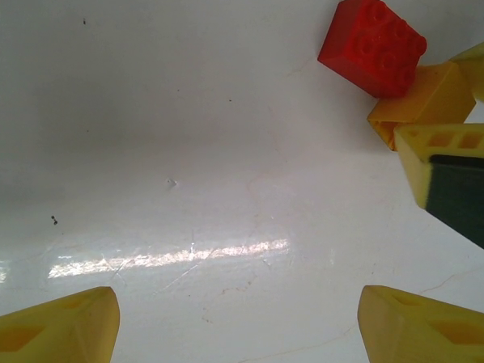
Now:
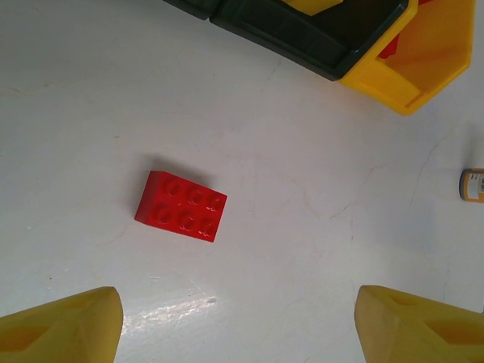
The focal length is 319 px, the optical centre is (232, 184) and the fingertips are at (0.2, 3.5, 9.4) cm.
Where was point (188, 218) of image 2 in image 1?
[389, 55]
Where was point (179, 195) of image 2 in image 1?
[384, 21]
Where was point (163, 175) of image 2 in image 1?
out of view
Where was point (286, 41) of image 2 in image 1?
out of view
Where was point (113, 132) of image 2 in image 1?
out of view
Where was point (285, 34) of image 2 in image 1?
out of view
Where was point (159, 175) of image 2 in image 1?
out of view
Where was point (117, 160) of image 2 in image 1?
out of view
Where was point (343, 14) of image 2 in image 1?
out of view
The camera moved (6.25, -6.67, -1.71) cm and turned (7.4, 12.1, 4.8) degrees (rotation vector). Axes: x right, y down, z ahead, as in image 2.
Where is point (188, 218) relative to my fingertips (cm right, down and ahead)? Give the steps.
In image 1: (389, 55)
Lens distortion: small
Corrected for the turn = (389, 55) rotated by (-7.4, -12.1, -4.8) degrees = (299, 100)
Parallax in y = 100 - 218 = -118 px
Pixels from centre = 100 - 184 = -84 px
Depth = (focal length * move down - pixels from centre * move ahead) / parallax = (319 * (-6.67) - (-84) * (-1.71)) / (-118) = (-2127.73 - 143.64) / (-118) = -2271.37 / (-118) = 19.2 cm
Right of the camera = (x - centre x) * depth / focal length = (188 - 232) * 19.2 / 319 = -2.6 cm
Down from the camera = (y - centre y) * depth / focal length = (218 - 184) * 19.2 / 319 = 2.0 cm
From the fingertips = (right, down, depth) - fingertips = (-2.6, 2.0, 19.2) - (0.2, 3.5, 9.4) = (-2.8, -1.5, 9.8) cm
Between the fingers? no
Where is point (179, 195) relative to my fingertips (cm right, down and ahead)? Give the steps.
In image 1: (384, 21)
Lens distortion: small
Corrected for the turn = (384, 21) rotated by (-7.4, -12.1, -4.8) degrees = (292, 71)
Parallax in y = 71 - 195 = -124 px
Pixels from centre = 71 - 184 = -113 px
Depth = (focal length * move down - pixels from centre * move ahead) / parallax = (319 * (-6.67) - (-113) * (-1.71)) / (-124) = (-2127.73 - 193.23) / (-124) = -2320.96 / (-124) = 18.7 cm
Right of the camera = (x - centre x) * depth / focal length = (179 - 232) * 18.7 / 319 = -3.1 cm
Down from the camera = (y - centre y) * depth / focal length = (195 - 184) * 18.7 / 319 = 0.6 cm
From the fingertips = (right, down, depth) - fingertips = (-3.1, 0.6, 18.7) - (0.2, 3.5, 9.4) = (-3.3, -2.9, 9.3) cm
Between the fingers? no
